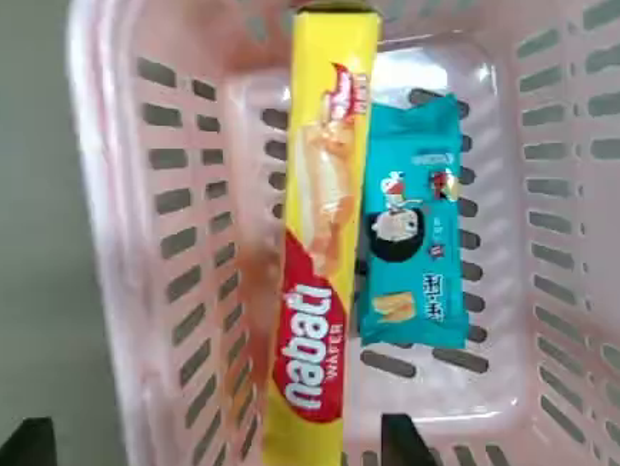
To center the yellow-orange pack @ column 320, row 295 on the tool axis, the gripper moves 4 cm right and 2 cm up.
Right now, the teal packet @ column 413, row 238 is 16 cm from the gripper tips.
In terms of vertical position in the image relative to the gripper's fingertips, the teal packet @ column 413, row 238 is further up.
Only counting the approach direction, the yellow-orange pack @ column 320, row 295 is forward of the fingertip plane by 7 cm.
